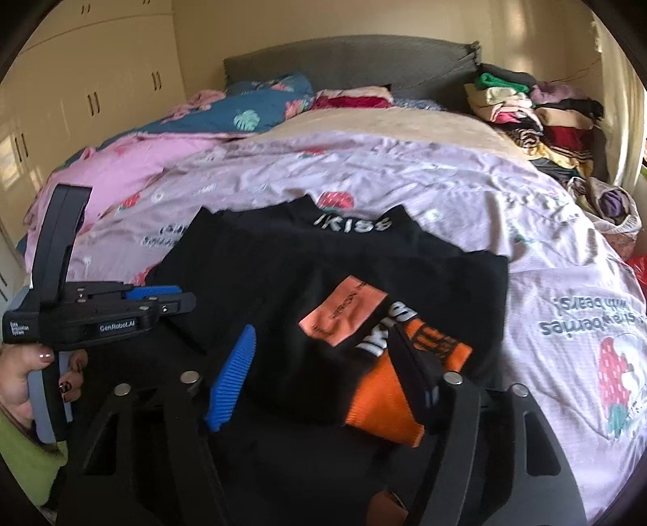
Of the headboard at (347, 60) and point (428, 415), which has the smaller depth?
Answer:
point (428, 415)
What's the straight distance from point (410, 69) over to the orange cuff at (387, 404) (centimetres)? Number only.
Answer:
200.4
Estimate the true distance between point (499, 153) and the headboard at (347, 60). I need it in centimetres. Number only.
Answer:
149.8
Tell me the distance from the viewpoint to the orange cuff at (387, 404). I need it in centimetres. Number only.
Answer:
13.3
